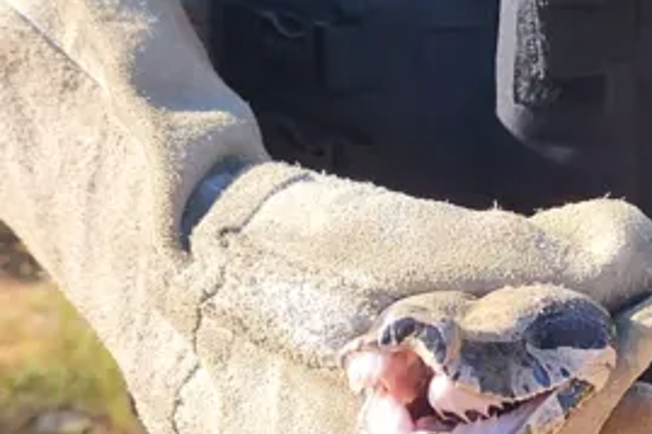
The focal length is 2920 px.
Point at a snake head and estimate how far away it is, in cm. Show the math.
Location: (478, 377)
Edges: (362, 408), (614, 340)
Size in pixels = √((614 - 362)² + (408 - 340)²) = 261 px
True size ≈ 9.4 cm
Distance from the camera = focal length · true size / size in pixels = 2920 · 9.4 / 261 = 105.2 cm
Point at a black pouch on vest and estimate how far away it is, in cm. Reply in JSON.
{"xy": [573, 1], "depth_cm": 132.6}
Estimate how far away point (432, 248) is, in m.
1.096
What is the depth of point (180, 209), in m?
1.160
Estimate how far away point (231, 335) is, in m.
1.132
